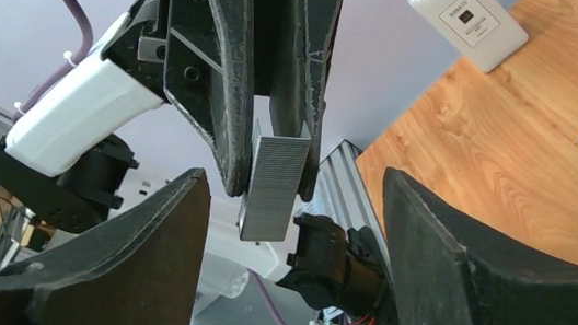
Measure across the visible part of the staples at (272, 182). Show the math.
True size ≈ 1.2 cm
Opposite edges: (250, 178), (297, 187)
Apparent size = √((297 − 250)² + (187 − 178)²) = 48 px
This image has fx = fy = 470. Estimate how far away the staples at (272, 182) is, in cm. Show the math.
Depth = focal length × true size ÷ apparent size = 470 × 1.2 ÷ 48 = 11.8 cm
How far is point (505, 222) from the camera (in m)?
0.51
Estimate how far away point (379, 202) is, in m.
0.69
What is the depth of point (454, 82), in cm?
69.5
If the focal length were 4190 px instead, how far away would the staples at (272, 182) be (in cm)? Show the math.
Depth = focal length × true size ÷ apparent size = 4190 × 1.2 ÷ 48 = 104.8 cm
